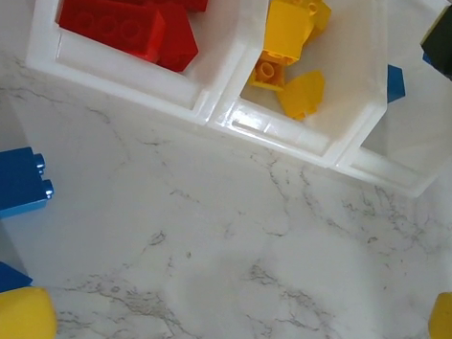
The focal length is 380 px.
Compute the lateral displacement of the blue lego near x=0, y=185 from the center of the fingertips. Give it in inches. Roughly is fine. left 5 inches
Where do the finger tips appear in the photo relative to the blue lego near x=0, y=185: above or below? below
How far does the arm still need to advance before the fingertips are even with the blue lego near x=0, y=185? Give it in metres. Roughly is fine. 0.10 metres
